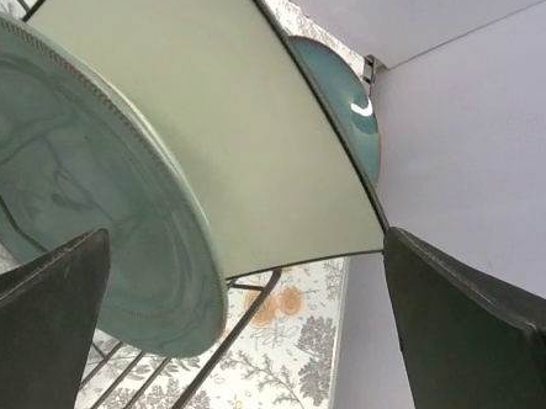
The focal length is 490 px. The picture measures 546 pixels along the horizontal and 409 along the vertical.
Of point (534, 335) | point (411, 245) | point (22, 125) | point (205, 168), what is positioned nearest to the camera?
point (534, 335)

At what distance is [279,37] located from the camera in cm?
22.2

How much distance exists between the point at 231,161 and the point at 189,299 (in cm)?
8.0

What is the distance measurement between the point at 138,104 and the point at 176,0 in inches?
2.83

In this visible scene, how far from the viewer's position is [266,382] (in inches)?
18.93

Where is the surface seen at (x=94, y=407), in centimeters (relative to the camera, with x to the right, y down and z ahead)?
(-13.7, 15.5, 37.0)

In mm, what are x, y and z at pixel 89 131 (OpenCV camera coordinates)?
(-81, -32, 208)

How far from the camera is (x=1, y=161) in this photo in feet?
0.875

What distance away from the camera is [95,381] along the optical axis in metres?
0.373

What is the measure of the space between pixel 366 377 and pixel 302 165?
0.375 metres

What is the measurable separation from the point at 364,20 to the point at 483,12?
14.1 cm

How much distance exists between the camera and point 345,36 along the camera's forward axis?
64.5 centimetres

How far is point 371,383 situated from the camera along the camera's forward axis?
1.785ft

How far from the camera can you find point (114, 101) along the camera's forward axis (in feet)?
0.585

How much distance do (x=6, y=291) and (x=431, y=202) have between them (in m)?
0.533

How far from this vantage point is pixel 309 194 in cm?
26.3

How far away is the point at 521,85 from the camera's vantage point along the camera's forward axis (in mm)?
535

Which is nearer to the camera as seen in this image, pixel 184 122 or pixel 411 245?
pixel 411 245

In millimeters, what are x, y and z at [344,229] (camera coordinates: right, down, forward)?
(38, 13, 265)

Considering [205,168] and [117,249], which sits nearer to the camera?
[117,249]

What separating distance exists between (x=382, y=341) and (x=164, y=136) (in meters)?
0.379

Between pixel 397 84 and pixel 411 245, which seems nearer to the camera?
pixel 411 245

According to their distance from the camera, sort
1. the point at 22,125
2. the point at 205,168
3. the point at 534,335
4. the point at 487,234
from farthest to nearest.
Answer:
1. the point at 487,234
2. the point at 205,168
3. the point at 22,125
4. the point at 534,335
